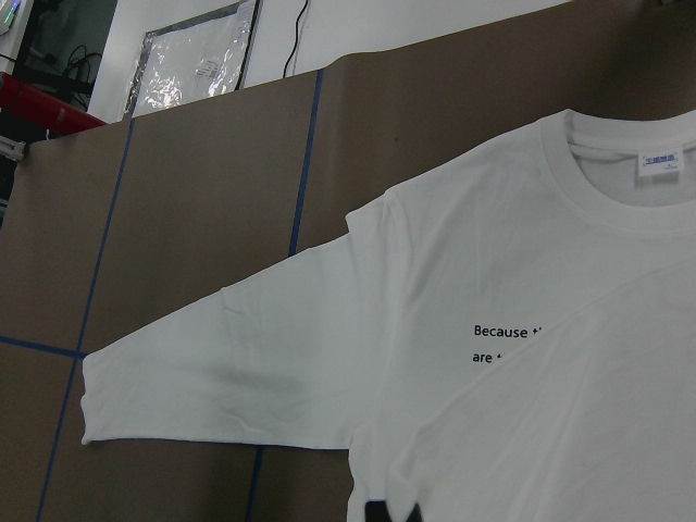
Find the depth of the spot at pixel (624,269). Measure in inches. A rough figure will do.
15 in
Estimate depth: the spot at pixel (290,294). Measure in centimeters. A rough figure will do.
57 cm
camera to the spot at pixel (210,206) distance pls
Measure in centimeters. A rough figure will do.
68 cm
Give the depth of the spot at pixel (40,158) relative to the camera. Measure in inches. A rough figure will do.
40 in
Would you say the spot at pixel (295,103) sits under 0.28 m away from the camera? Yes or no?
No
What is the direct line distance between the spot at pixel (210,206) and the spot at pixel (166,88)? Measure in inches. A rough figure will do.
18 in
